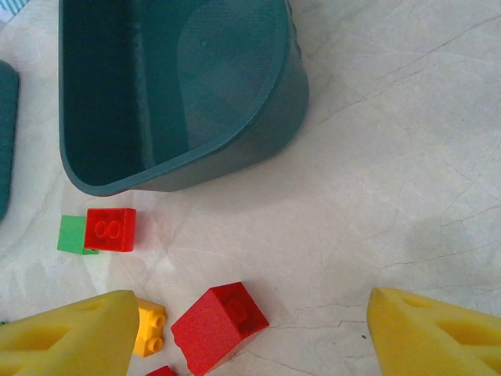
If I want a cropped picture showing the translucent red lego @ (221, 323) without the green brick @ (72, 230), should I cut from the right or left side?
Left.
If the photo were read like a map with north at the top, which of the translucent red lego @ (221, 323) or the green brick @ (72, 230) would be further north?
The green brick.
If a reach ended at the translucent red lego @ (221, 323) instead of the green brick @ (72, 230), which way must the arm go to fix it, right or left?
Left.
Would a stick that only spans the distance from the camera to the translucent red lego @ (221, 323) be long enough to touch the green brick @ (72, 230) from the camera?
No.
